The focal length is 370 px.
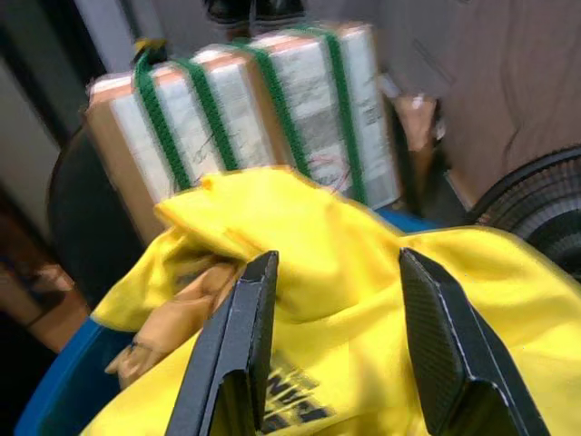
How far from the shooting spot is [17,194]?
33.66 inches

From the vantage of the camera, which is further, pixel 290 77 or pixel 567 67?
pixel 567 67

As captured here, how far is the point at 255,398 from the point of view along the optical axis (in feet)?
0.244

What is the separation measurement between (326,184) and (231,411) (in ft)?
0.889

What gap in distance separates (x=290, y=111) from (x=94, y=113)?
14.4 centimetres

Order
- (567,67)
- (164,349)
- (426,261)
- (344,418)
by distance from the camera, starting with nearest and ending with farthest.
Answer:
(426,261), (344,418), (164,349), (567,67)

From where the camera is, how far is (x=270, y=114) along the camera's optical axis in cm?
28.6

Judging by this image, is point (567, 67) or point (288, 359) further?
point (567, 67)

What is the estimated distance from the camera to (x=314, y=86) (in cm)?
29.3

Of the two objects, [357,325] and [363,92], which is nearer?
[357,325]

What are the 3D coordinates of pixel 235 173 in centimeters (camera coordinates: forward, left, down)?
(27.7, 4.3, -3.3)

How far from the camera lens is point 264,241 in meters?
0.215

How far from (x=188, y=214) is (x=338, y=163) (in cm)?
13.9

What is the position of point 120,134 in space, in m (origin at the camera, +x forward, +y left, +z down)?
(0.275, 0.129, -0.062)

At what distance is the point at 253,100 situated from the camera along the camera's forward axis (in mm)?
279

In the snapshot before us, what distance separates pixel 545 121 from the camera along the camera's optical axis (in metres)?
0.785

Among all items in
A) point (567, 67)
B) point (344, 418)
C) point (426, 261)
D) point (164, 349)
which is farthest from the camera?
point (567, 67)

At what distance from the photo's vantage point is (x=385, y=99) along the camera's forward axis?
32.4cm

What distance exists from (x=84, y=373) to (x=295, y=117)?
0.235 meters

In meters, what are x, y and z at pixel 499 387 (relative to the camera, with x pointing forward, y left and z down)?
(0.066, -0.037, 0.030)

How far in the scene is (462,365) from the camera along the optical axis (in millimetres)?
69

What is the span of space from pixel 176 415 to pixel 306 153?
0.860 ft

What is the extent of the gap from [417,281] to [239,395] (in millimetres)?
52
